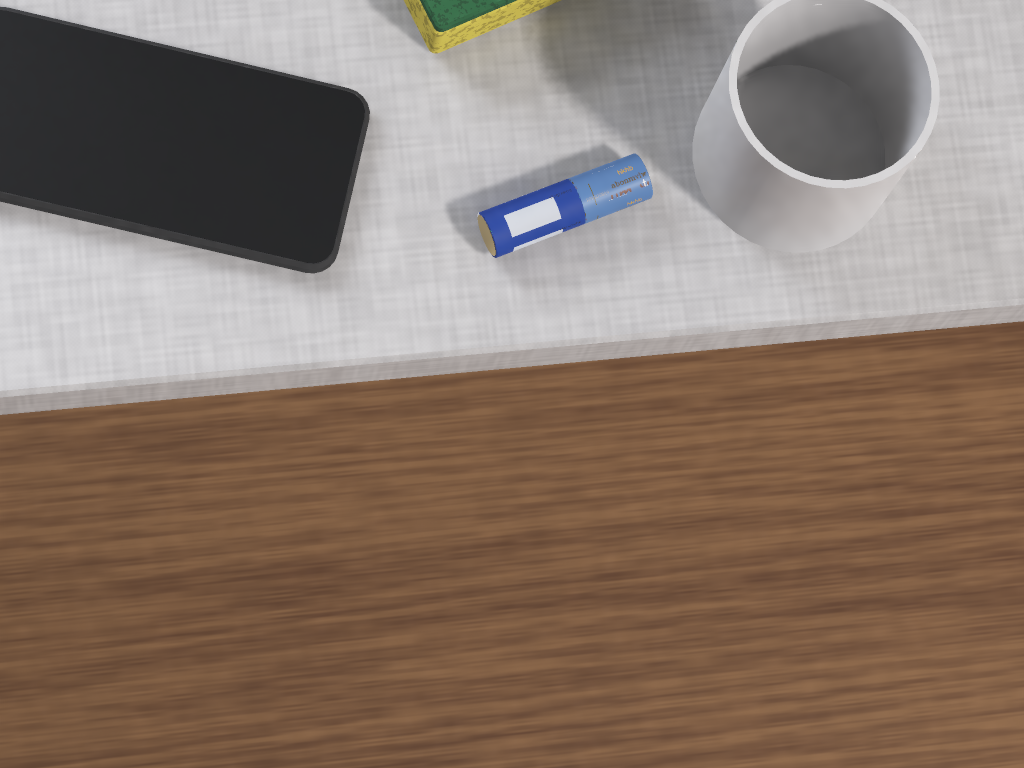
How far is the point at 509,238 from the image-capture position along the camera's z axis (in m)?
1.21

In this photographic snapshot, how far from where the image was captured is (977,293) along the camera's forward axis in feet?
4.08

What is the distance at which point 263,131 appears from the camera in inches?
47.97

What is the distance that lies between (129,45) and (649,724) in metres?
0.99

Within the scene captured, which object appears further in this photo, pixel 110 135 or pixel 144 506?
pixel 144 506

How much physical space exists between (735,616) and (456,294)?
37.56 inches

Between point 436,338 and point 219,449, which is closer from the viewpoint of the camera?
point 436,338

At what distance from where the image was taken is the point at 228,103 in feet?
4.00

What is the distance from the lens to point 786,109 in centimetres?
124.9

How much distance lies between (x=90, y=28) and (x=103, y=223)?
0.08 meters

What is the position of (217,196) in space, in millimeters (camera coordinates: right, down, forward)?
(-110, -70, 1210)

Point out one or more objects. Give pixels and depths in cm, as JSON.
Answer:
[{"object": "battery", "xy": [565, 205], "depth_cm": 121.4}]

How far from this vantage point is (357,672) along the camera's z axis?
2.10 m

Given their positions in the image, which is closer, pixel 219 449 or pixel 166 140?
pixel 166 140

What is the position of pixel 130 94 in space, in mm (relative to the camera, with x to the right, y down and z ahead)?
(-143, -108, 1216)

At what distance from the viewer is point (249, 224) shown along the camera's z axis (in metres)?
1.21

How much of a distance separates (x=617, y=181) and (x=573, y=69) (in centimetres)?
5.6

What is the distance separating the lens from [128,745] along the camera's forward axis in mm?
2074
